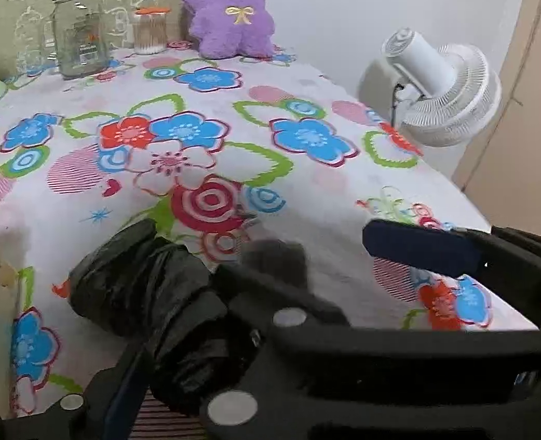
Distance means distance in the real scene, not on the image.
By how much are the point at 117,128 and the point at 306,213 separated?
0.191 metres

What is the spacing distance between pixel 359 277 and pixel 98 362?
0.148 meters

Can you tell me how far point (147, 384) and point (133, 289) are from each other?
4.2 centimetres

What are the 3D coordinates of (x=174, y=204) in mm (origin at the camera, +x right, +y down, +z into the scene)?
(-62, -11, 202)

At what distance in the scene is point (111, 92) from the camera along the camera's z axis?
1.065 feet

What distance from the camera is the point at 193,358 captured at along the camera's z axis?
0.096 m

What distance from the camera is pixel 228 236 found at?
0.188 meters

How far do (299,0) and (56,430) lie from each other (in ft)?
2.377

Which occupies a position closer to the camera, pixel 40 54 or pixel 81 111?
pixel 81 111

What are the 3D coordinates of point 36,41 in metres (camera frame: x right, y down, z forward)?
(-0.397, -0.338, 0.387)

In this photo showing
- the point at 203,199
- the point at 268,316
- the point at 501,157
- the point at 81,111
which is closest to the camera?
the point at 268,316

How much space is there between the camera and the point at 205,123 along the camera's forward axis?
28.2cm

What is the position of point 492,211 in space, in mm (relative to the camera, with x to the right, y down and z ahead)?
(861, -61, 1015)

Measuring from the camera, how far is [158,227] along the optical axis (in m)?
0.186

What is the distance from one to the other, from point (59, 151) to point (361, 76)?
73.2 centimetres

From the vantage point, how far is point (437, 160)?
1112mm

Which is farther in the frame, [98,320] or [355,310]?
[355,310]

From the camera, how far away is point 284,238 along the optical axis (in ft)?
0.636

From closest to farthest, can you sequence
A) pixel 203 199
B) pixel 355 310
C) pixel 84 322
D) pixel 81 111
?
pixel 84 322, pixel 355 310, pixel 203 199, pixel 81 111

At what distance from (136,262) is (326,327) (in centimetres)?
9.0

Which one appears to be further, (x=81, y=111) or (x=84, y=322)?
(x=81, y=111)

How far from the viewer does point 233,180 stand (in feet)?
0.743

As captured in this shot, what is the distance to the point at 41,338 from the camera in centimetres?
12.2
